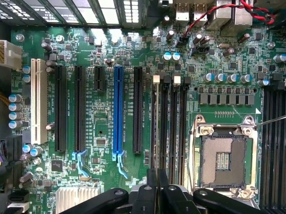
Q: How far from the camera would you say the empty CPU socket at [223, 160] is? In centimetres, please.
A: 19.5 centimetres
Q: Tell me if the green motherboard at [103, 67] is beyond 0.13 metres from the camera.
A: yes
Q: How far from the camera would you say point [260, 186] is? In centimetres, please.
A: 19.7 centimetres
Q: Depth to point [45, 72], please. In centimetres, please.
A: 18.1 centimetres
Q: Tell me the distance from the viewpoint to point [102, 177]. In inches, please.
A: 7.6 inches
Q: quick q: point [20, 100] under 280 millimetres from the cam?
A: yes
